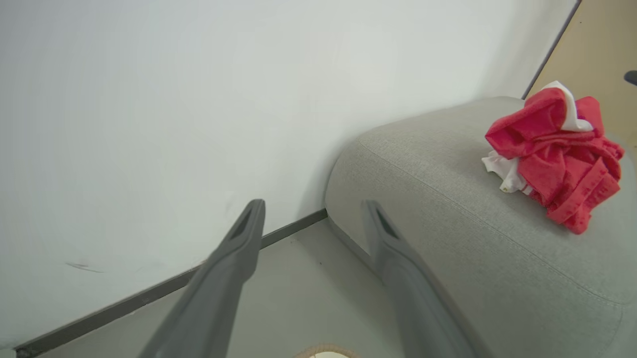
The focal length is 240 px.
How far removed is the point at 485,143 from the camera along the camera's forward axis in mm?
510

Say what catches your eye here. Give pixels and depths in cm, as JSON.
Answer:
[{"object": "clothing", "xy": [553, 154], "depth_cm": 34.3}, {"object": "seat", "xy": [447, 208], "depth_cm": 41.0}]

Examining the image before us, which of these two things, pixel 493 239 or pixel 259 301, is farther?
pixel 259 301

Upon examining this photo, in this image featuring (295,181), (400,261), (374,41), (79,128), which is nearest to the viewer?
(400,261)

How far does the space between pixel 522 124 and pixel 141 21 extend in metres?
0.53

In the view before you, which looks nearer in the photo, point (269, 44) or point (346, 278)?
point (269, 44)

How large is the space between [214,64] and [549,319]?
0.59 meters

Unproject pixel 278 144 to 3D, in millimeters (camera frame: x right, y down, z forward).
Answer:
(-84, -59, 504)

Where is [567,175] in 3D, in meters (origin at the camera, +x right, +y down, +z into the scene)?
(0.346, 0.004, 0.325)

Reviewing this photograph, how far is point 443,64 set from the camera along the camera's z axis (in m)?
0.70

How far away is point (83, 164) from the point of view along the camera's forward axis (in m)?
0.31

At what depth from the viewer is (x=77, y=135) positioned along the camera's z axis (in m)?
0.29

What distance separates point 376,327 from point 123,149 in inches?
23.49

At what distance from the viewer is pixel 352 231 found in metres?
0.59

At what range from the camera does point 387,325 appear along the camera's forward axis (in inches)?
21.39

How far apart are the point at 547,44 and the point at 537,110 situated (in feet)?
4.56

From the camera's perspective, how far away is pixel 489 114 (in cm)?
70.3

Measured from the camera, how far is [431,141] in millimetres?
510
